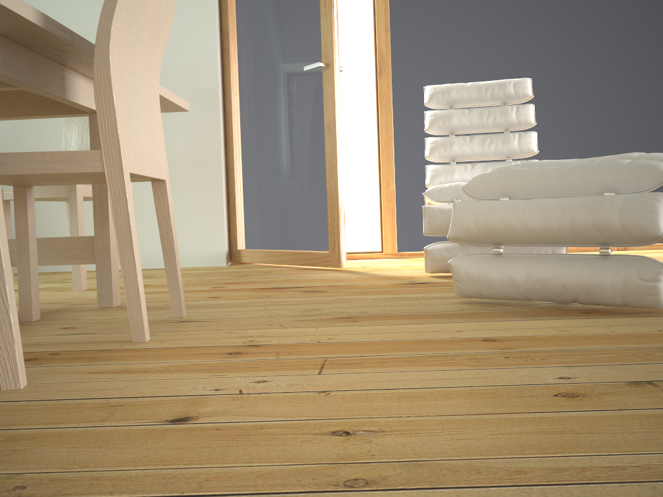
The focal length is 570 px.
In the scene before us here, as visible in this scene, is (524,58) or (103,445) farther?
(524,58)

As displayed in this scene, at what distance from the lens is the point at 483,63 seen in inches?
136

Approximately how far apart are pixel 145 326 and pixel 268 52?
2.20 m

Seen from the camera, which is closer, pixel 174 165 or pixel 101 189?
pixel 101 189

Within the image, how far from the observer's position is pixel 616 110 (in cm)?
344

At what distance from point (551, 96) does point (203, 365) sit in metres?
3.03

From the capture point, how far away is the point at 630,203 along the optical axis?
140 cm

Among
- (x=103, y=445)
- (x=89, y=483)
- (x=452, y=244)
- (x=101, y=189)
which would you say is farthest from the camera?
(x=452, y=244)

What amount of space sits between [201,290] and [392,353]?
50.5 inches

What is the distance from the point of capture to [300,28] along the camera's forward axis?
295 centimetres

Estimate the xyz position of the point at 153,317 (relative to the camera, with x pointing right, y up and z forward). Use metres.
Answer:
(-0.51, -0.25, 1.63)

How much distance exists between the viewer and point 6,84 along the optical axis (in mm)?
1471

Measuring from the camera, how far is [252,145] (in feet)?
10.8

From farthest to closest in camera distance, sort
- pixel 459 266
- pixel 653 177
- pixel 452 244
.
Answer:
pixel 452 244 → pixel 459 266 → pixel 653 177

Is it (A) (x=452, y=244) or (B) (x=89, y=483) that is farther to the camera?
(A) (x=452, y=244)

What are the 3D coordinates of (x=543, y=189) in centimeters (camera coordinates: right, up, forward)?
(60, 12, 163)

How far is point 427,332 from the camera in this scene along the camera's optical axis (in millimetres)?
1292

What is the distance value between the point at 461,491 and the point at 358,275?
6.64 ft

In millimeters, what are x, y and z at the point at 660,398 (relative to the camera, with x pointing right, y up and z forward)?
(460, -234, 802)

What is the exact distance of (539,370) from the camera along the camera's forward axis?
96cm

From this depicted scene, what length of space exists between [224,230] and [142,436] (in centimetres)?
266

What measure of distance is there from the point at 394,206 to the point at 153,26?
2.16 meters

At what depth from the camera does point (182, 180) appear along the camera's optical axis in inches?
132
